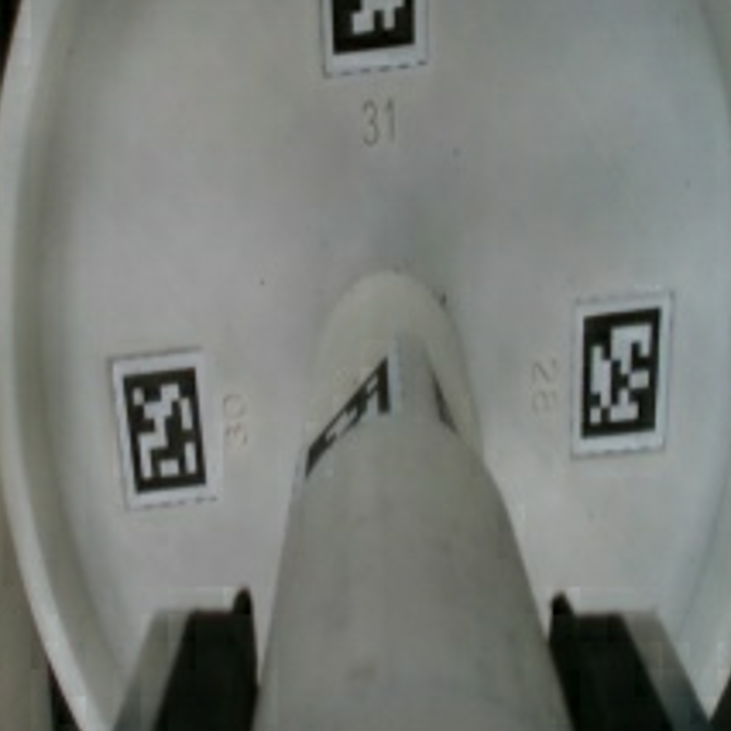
Give me the depth of the surface at (x=430, y=262). Give it in millimetres. A rough figure will do. Say it as you would aloud.
Answer: one hundred forty-two millimetres
So how far away from us is the surface at (x=629, y=36) in this picture? Give it in millimetres. A rough figure will do. Say it as you would aloud.
Answer: one hundred thirty-one millimetres
Give me the range from the camera to the surface at (x=434, y=176). Give it in millimetres. A rough figure will do. Say it as you would aloud.
Answer: one hundred thirty-eight millimetres
From the camera, how far is the surface at (x=495, y=80)? Give it in millimetres. A rough figure will do. Say it as you would aloud.
Answer: one hundred thirty-three millimetres
